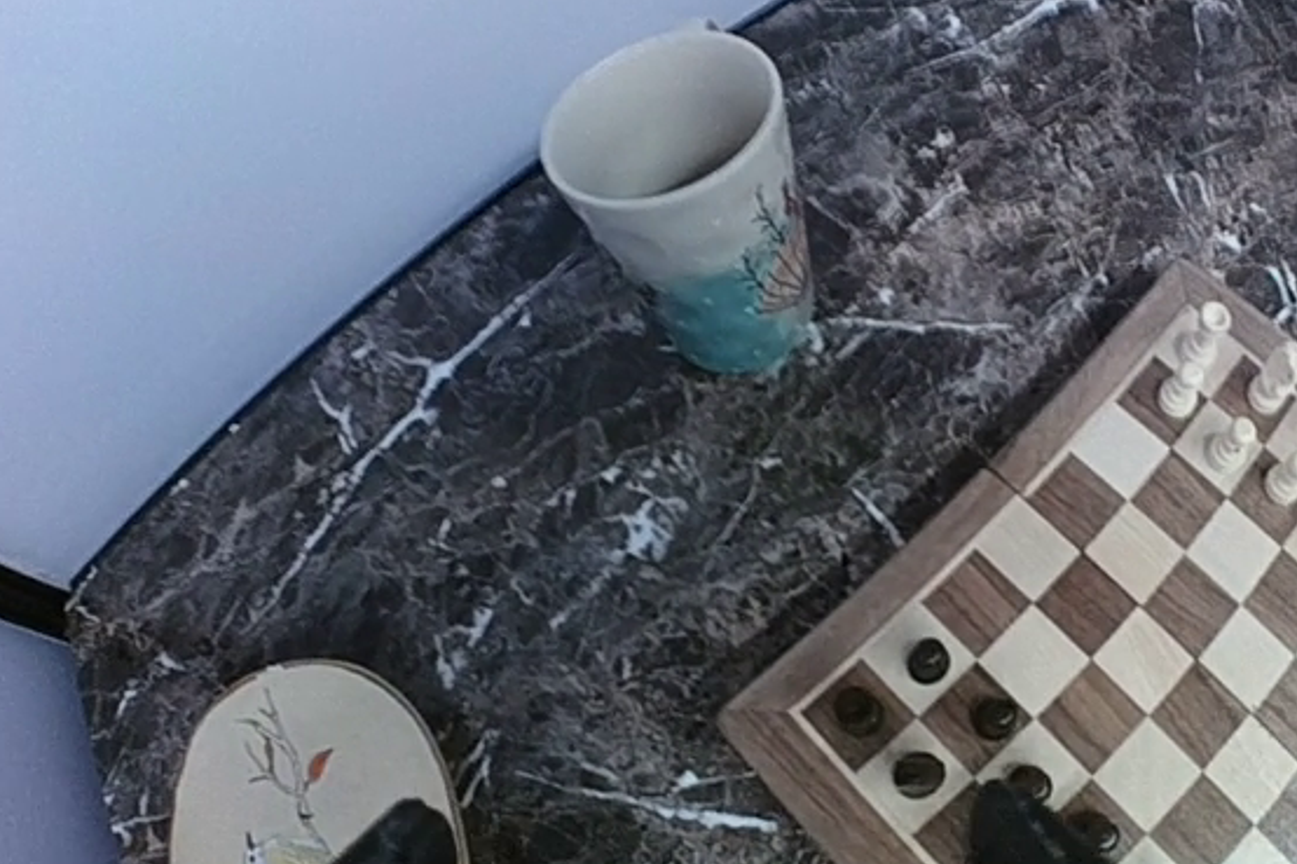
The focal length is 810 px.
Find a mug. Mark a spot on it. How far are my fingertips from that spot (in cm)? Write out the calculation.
Where the fingertips would meet: at (716, 840), depth ≈ 9.2 cm
Mug: at (666, 148), depth ≈ 33.1 cm
Ahead = object depth − fingertip depth = 33.1 − 9.2 = 23.9 cm
Right of the fingertips ≈ -1.6 cm
Down from the fingertips ≈ -16.8 cm
Total distance = √(ahead² + right² + down²) = √(23.9² + (-1.6)² + (-16.8)²) = 29.3 cm
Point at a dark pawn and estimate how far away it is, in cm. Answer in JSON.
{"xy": [928, 663], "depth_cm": 26.8}
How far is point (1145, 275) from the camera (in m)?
0.34
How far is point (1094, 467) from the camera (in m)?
0.29
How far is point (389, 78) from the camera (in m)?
0.41
